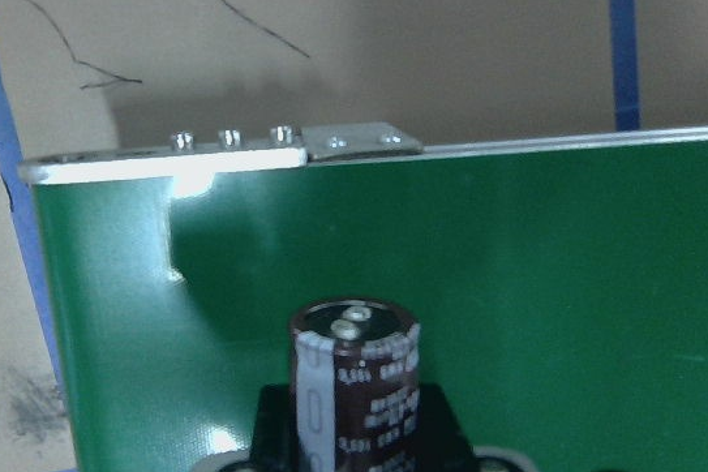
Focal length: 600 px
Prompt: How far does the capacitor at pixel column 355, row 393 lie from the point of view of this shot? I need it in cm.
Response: It's 12.9cm away.

